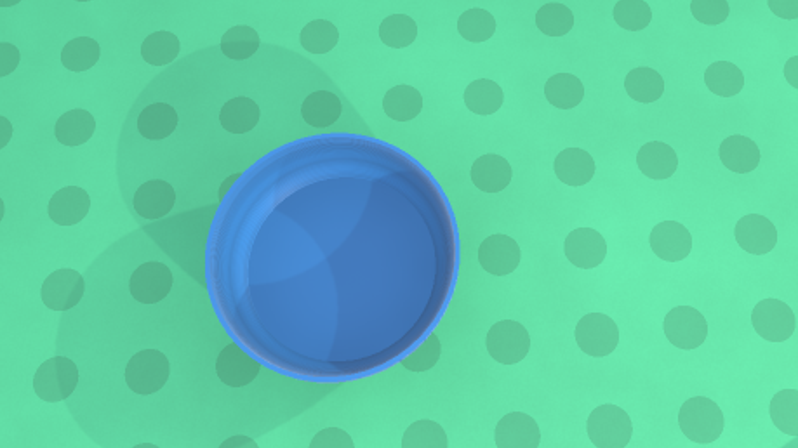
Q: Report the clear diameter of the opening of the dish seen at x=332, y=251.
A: 7.0 cm.
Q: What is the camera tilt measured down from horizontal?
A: 74°.
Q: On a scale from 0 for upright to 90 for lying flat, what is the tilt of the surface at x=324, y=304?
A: 90°.
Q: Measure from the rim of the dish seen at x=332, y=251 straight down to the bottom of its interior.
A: 1.9 cm.
